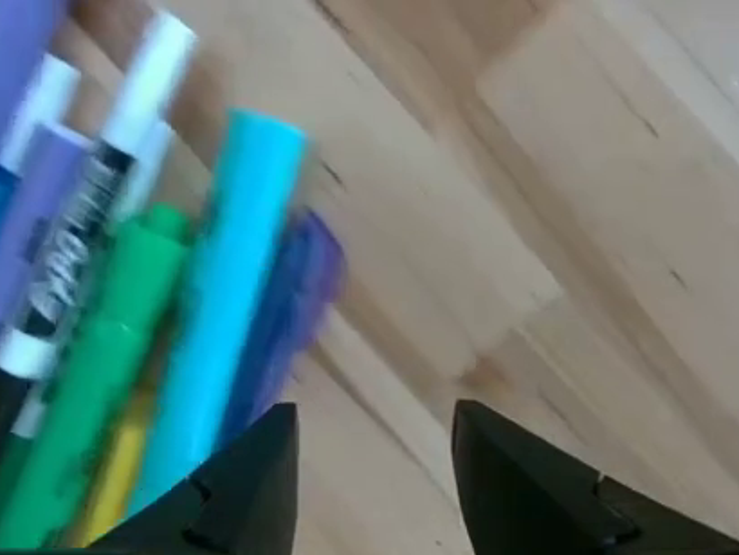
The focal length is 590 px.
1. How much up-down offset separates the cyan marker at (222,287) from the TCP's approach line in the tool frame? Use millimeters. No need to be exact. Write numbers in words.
up: seventeen millimetres
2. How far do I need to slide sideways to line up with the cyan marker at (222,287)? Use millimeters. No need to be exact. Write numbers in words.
left: thirty-four millimetres
